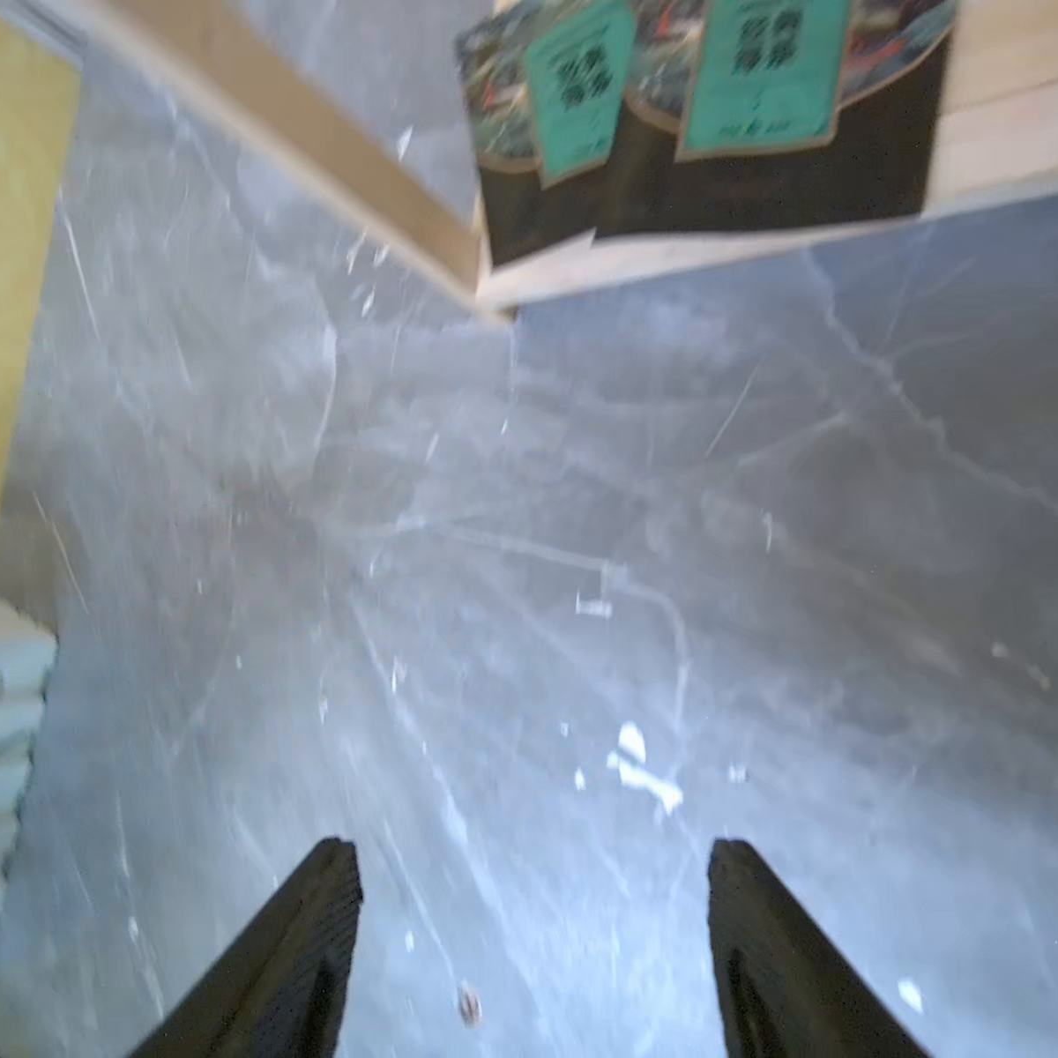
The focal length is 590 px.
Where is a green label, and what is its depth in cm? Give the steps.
Location: (764, 93)
Edges: (698, 66), (837, 85)
Apparent span = √((837 - 698)² + (85 - 66)²) = 140 px
Real span ≈ 3.6 cm
Distance = focal length × real span / apparent span = 590 × 3.6 / 140 = 15.2 cm
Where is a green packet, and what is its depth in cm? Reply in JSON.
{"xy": [541, 60], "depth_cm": 18.8}
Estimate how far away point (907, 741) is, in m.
0.145
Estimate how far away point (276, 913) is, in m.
0.077
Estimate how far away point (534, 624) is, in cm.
20.2
